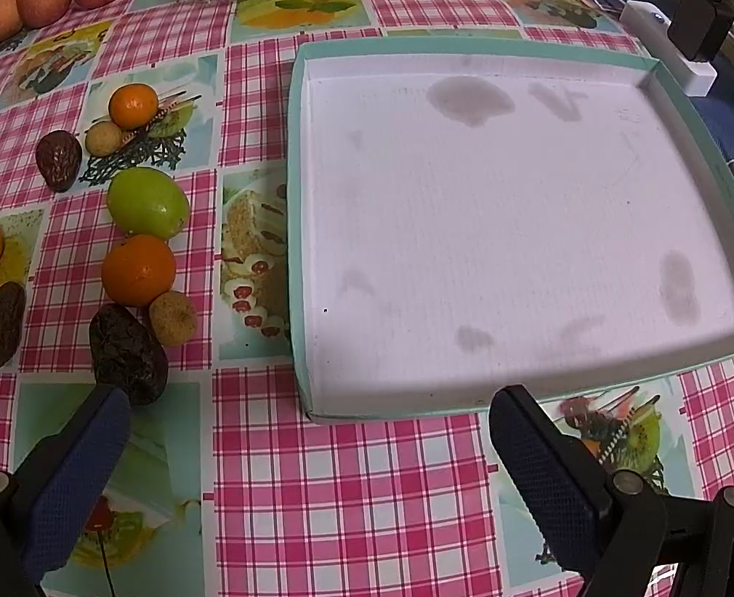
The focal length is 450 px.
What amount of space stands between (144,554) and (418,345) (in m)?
0.158

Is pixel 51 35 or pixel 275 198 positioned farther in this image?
pixel 51 35

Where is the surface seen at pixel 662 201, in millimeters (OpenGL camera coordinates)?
(193, 57, -238)

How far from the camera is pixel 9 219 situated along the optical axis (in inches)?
9.02

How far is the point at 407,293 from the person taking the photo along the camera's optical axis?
212 mm

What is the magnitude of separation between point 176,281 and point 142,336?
1.80 inches

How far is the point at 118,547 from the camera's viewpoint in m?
0.157

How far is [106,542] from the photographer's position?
0.158 metres

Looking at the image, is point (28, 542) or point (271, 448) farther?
point (271, 448)

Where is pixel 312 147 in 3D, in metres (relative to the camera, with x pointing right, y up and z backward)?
(-0.030, 0.086, -0.245)

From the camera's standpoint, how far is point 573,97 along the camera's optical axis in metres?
0.270

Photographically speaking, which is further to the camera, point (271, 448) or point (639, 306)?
point (639, 306)

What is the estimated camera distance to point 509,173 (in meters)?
0.241

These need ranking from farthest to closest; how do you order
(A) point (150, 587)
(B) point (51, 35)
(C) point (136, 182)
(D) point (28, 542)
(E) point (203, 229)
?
(B) point (51, 35), (E) point (203, 229), (C) point (136, 182), (A) point (150, 587), (D) point (28, 542)

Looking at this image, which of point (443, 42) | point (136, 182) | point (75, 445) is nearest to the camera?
point (75, 445)

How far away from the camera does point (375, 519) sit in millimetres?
172

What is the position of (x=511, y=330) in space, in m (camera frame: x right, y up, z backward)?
(0.069, -0.016, -0.205)

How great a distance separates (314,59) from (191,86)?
0.094 meters

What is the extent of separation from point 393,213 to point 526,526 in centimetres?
16.6

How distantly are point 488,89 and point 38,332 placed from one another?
1.045 ft

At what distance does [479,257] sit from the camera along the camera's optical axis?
220mm

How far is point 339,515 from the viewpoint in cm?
17.2

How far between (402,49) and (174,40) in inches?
7.43
